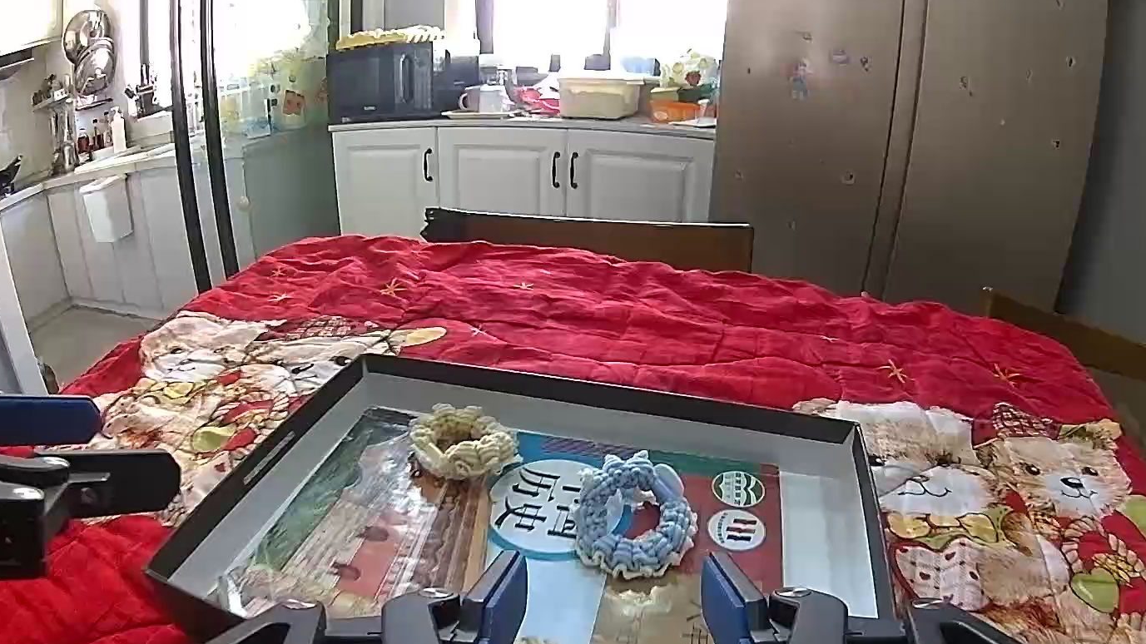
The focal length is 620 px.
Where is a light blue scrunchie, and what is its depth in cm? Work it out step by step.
Position in the image: (636, 481)
Edges: (574, 519), (692, 510)
Size in the image = √((692 - 574)² + (519 - 510)²) = 118 px
Physical size ≈ 5.8 cm
Depth = focal length × physical size / size in the image = 620 × 5.8 / 118 = 30.5 cm
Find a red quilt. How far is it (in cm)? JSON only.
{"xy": [992, 395], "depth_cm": 44.5}
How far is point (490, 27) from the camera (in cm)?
199.9
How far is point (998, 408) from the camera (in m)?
0.425
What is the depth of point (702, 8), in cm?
177.1
